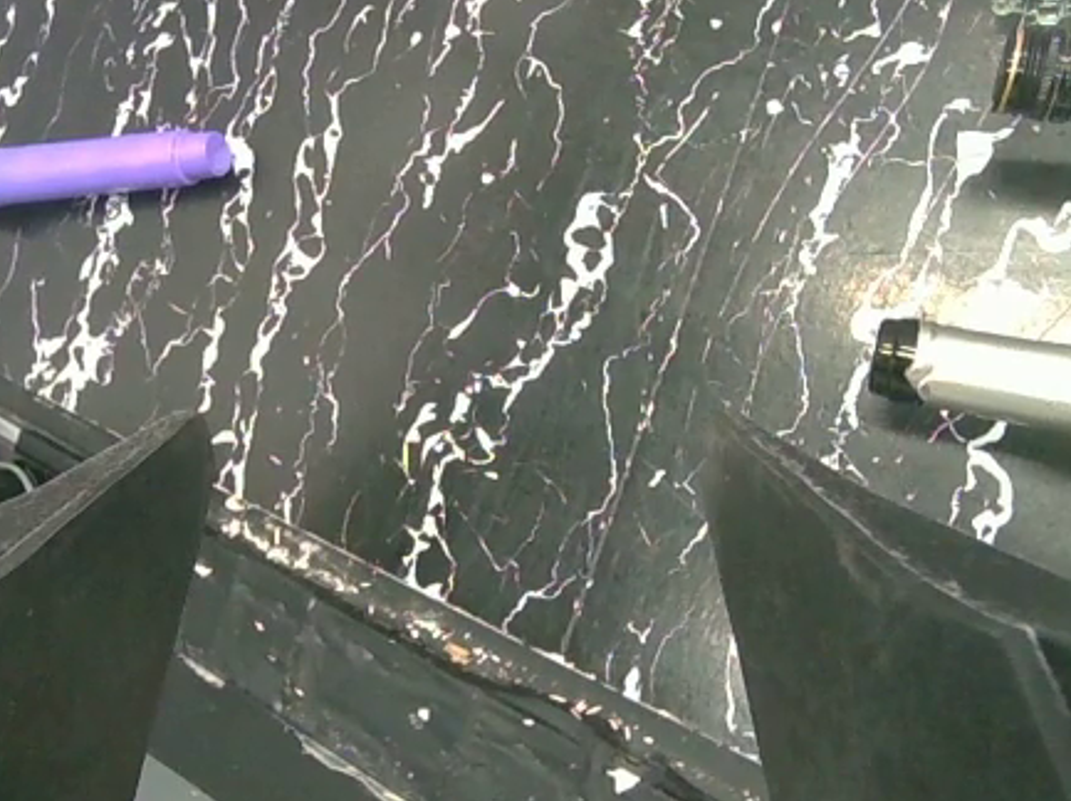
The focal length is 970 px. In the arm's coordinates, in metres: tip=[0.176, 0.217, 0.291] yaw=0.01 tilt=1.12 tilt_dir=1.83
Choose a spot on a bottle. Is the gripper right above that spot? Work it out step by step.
Bottle: at (1042, 386)
Going straight down, the gripper lands at: (783, 480)
Gap right in the image ≈ 0.091 m
Gap up in the image ≈ 0.026 m
Image right, in the arm's axes = (cos(yaw), sin(yaw)) = (cos(0.01), sin(0.01)) = (1.000, 0.010)
Image up, in the arm's axes = (-sin(yaw), cos(yaw)) = (-0.010, 1.000)
Move = gap right × image right + gap up × image up = 0.091 × (1.000, 0.010) + 0.026 × (-0.010, 1.000) = (0.091, 0.027) m
New position = tip + move = (0.176, 0.217) + (0.091, 0.027) = (0.267, 0.244) m
Length of the move = √(0.091² + 0.027²) = 0.095 m
Lined up (within 0.02 m)? 0.095 ≥ 0.02, so no
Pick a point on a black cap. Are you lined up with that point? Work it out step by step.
Black cap: at (899, 332)
Going straight down, the gripper lands at: (783, 480)
Gap right in the image ≈ 0.051 m
Gap up in the image ≈ 0.046 m
Image right, in the arm's axes = (cos(yaw), sin(yaw)) = (cos(0.01), sin(0.01)) = (1.000, 0.010)
Image up, in the arm's axes = (-sin(yaw), cos(yaw)) = (-0.010, 1.000)
Move = gap right × image right + gap up × image up = 0.051 × (1.000, 0.010) + 0.046 × (-0.010, 1.000) = (0.051, 0.047) m
New position = tip + move = (0.176, 0.217) + (0.051, 0.047) = (0.227, 0.264) m
Length of the move = √(0.051² + 0.047²) = 0.069 m
Lined up (within 0.02 m)? 0.069 ≥ 0.02, so no
